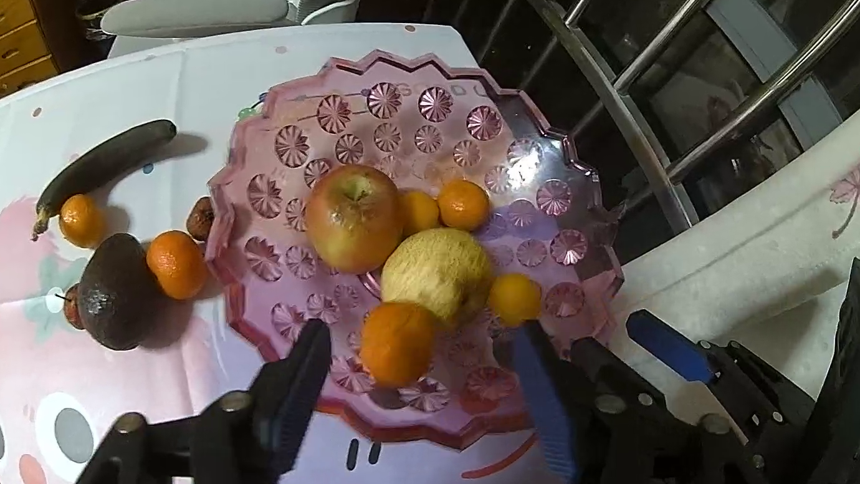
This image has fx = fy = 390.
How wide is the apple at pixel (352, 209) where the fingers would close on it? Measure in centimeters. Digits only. 6.0
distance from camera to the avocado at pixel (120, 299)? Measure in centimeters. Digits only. 17.6
